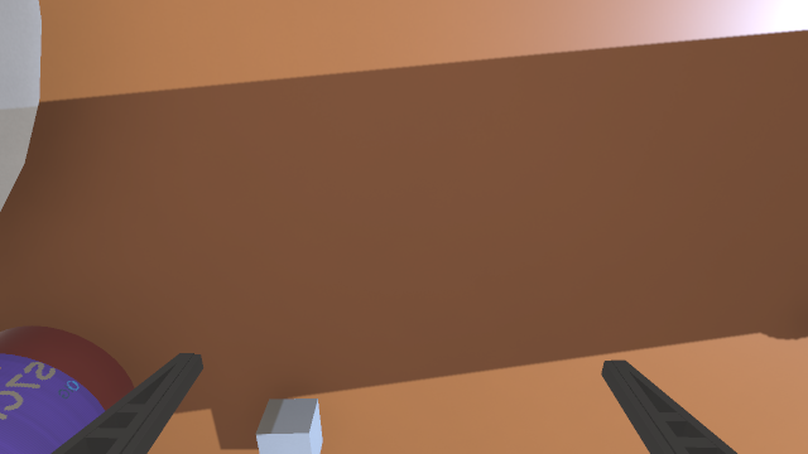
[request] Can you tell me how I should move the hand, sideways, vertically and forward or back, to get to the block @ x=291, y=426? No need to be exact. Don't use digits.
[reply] forty millimetres to the left, forty-five millimetres down, twenty millimetres forward
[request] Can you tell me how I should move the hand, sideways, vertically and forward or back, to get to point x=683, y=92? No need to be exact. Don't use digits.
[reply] seventy-nine millimetres to the right, sixty-nine millimetres up, thirty-one millimetres forward
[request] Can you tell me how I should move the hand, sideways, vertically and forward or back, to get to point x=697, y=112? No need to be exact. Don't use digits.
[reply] eighty-four millimetres to the right, sixty-three millimetres up, thirty-one millimetres forward
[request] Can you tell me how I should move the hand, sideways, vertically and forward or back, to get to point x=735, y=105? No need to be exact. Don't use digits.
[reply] ninety-five millimetres to the right, sixty-five millimetres up, thirty-one millimetres forward
